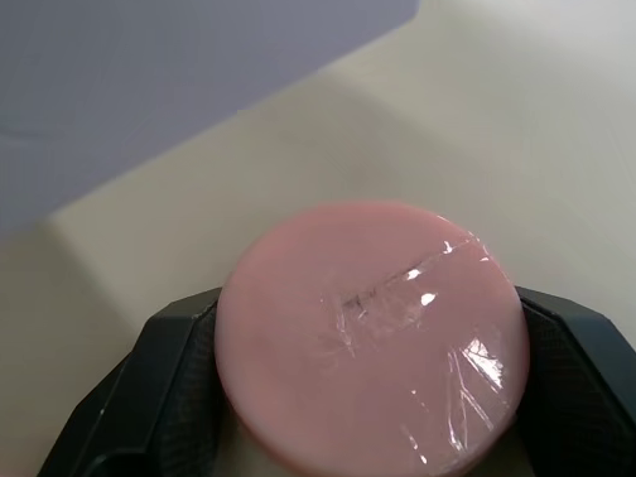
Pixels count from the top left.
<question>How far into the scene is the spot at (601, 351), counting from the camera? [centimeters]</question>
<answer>Approx. 6.9 centimetres</answer>
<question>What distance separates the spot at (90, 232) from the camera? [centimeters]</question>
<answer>Approx. 11.4 centimetres</answer>
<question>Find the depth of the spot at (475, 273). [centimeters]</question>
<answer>Approx. 9.0 centimetres</answer>
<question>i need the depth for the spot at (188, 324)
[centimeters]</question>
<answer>Approx. 8.1 centimetres</answer>
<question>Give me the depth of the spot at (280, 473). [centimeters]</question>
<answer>Approx. 7.9 centimetres</answer>
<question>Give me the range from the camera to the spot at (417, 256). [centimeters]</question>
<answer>Approx. 9.2 centimetres</answer>
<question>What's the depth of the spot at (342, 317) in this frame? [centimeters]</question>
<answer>Approx. 8.4 centimetres</answer>
